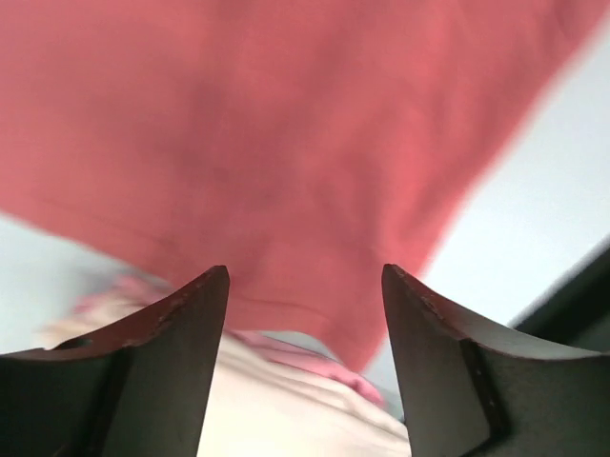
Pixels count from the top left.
the spot at column 555, row 288 depth estimate:
20.0cm
the spot at column 235, row 420 depth estimate:
22.6cm
the spot at column 323, row 276 depth estimate:
20.8cm
the spot at column 403, row 391 depth estimate:
11.9cm
the spot at column 377, row 426 depth estimate:
24.1cm
